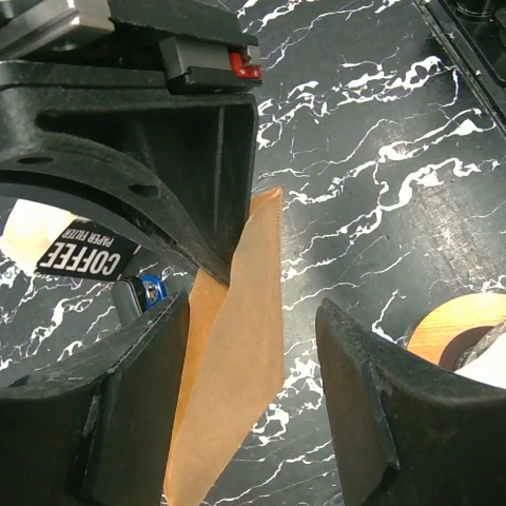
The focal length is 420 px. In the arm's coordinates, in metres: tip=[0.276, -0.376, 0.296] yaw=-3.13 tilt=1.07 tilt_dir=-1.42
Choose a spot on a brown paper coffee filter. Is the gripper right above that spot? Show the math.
Brown paper coffee filter: pixel (234, 373)
Where the gripper would land: (280, 313)
Offset right in the image ≈ -0.014 m
Offset up in the image ≈ -0.026 m
Image right, in the arm's axes = (cos(yaw), sin(yaw)) = (cos(-3.13), sin(-3.13)) = (-1.000, -0.012)
Image up, in the arm's axes = (-sin(yaw), cos(yaw)) = (0.012, -1.000)
Move = offset right · image right + offset up · image up = -0.014 · (-1.000, -0.012) + (-0.026) · (0.012, -1.000) = (0.014, 0.026) m
New position = tip + move = (0.276, -0.376) + (0.014, 0.026) = (0.290, -0.350) m
Length of the move = √(0.014² + 0.026²) = 0.030 m
Lined up (within 0.02 m)? 0.030 ≥ 0.02, so no
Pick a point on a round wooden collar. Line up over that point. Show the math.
Round wooden collar: pixel (466, 313)
Where the gripper would land: (280, 313)
Offset right in the image ≈ 0.099 m
Offset up in the image ≈ 0.002 m
Image right, in the arm's axes = (cos(yaw), sin(yaw)) = (cos(-3.13), sin(-3.13)) = (-1.000, -0.012)
Image up, in the arm's axes = (-sin(yaw), cos(yaw)) = (0.012, -1.000)
Move = offset right · image right + offset up · image up = 0.099 · (-1.000, -0.012) + 0.002 · (0.012, -1.000) = (-0.099, -0.003) m
New position = tip + move = (0.276, -0.376) + (-0.099, -0.003) = (0.177, -0.379) m
Length of the move = √((-0.099)² + (-0.003)²) = 0.099 m
Already lined up (within 0.02 m)? 0.099 ≥ 0.02, so no
